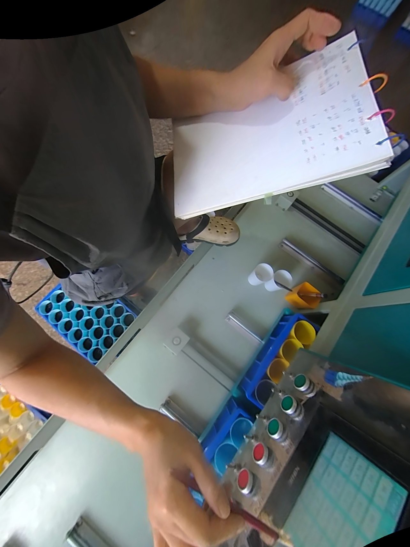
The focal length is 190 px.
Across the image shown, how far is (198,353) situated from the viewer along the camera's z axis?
2.155 ft

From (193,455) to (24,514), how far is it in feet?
2.37

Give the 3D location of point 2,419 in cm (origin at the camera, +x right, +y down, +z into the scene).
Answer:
(-93.3, 67.2, 89.8)

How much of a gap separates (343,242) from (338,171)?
657 mm

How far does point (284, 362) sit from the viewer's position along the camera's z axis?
537 mm

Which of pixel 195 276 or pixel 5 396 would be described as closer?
pixel 195 276

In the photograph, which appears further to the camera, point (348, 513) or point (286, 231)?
point (286, 231)

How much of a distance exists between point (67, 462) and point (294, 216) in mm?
1138

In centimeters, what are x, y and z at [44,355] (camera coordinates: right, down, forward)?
(-21.7, 11.1, 26.4)

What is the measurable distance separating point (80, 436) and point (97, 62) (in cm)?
89.5

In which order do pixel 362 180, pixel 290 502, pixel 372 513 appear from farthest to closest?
pixel 362 180
pixel 290 502
pixel 372 513

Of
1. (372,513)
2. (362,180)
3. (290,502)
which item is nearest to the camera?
(372,513)

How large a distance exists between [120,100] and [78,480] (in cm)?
90.1

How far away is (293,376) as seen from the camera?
0.38 metres

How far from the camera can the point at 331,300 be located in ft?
1.83

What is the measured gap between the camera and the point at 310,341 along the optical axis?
1.788ft

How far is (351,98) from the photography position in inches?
9.99

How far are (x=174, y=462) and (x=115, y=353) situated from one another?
19.38 inches

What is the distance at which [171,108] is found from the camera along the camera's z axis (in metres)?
0.34

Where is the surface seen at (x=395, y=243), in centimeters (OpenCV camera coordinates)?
(60.7, -9.6, 62.1)

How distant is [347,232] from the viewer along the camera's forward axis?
778mm

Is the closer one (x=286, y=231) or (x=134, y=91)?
(x=134, y=91)

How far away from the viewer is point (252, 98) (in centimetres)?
28.0
